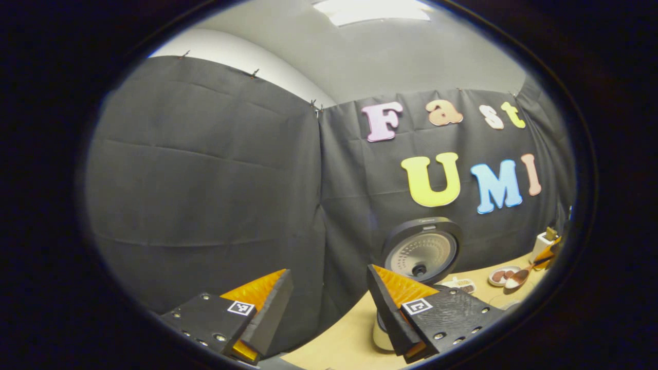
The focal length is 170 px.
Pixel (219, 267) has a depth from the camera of 48 cm.
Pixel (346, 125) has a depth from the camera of 116 cm.
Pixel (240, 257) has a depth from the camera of 58 cm.
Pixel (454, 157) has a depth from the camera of 75 cm.
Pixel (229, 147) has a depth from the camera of 66 cm.
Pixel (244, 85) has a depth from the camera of 77 cm.
